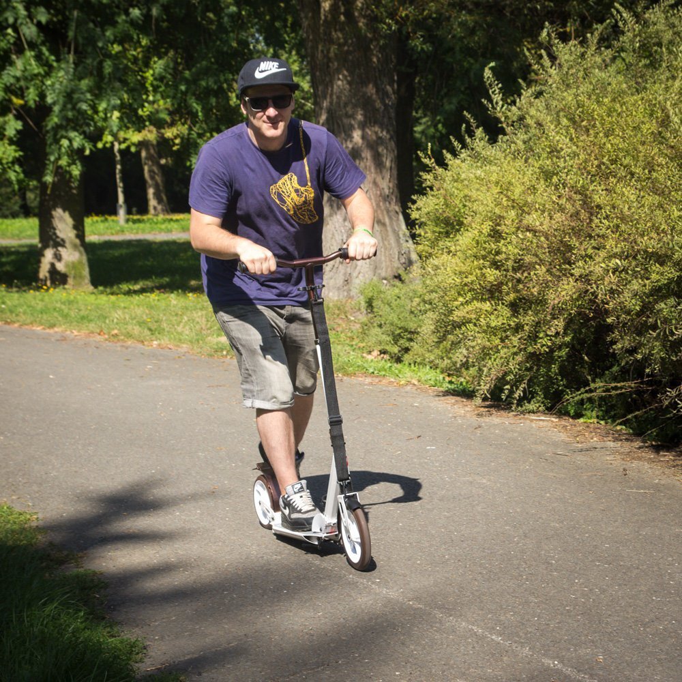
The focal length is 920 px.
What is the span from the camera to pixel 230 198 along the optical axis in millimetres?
4109

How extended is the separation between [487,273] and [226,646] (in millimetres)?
3830

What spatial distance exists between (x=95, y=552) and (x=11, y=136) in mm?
12408

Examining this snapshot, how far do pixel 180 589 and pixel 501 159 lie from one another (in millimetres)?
4673

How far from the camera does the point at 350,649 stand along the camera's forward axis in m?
3.27

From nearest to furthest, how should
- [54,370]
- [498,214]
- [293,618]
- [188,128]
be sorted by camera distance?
[293,618] → [498,214] → [54,370] → [188,128]

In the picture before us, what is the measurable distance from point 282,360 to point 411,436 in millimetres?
2364

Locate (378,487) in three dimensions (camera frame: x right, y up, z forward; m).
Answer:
(0.22, -0.84, 5.25)

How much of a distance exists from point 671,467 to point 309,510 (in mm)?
2504

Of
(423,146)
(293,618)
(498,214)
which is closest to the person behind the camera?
(293,618)

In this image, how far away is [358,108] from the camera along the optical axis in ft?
41.2

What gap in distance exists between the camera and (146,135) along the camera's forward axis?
2886cm

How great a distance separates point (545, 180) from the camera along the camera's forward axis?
21.5 ft

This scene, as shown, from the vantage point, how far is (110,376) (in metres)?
8.86

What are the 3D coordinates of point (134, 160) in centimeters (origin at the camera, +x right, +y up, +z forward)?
(-1243, 1083, 5494)

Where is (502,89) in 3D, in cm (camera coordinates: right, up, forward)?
(289, 449, 1631)

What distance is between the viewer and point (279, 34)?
18266 mm

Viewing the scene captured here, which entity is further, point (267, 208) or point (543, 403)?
point (543, 403)

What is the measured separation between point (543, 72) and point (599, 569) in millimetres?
5170

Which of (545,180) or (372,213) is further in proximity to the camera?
(545,180)

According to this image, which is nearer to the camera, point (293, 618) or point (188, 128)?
point (293, 618)

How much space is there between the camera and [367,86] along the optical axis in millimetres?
12555

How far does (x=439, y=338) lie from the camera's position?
737 cm
